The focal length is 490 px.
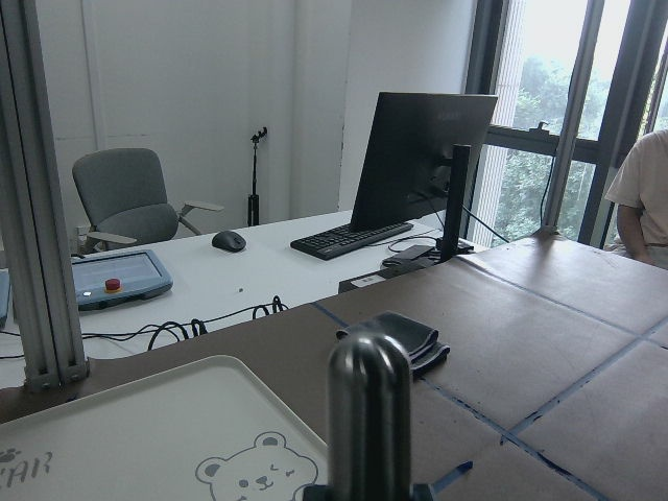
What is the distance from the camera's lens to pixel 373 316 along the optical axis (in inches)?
32.75

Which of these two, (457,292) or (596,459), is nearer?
(596,459)

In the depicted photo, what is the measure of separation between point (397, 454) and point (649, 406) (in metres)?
0.677

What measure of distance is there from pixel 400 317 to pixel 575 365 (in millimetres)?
268

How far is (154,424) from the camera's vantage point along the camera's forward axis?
0.548 metres

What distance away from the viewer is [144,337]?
0.782m

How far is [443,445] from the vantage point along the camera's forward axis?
21.56 inches

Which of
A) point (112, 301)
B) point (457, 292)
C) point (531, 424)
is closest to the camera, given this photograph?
point (531, 424)

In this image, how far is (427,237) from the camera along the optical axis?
132.2 centimetres

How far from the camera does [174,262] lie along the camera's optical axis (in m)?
1.065

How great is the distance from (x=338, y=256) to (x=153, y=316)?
1.532 feet

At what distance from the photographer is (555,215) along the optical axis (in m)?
1.295

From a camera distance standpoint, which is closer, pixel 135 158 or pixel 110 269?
pixel 110 269

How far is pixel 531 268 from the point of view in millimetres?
1104

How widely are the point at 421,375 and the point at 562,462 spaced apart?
202mm

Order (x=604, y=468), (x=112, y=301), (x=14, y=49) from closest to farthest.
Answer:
(x=14, y=49), (x=604, y=468), (x=112, y=301)

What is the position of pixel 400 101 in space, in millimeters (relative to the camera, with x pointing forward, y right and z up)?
(919, 124, 287)

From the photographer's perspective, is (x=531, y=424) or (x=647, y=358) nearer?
(x=531, y=424)

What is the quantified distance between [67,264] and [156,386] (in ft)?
0.601

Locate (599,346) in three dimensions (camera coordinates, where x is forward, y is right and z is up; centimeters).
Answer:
(78.7, 43.1, -15.1)

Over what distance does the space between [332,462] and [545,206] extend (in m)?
1.316

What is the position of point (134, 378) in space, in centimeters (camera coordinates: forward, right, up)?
(62.3, -25.7, -16.1)

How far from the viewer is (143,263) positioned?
99.7 cm
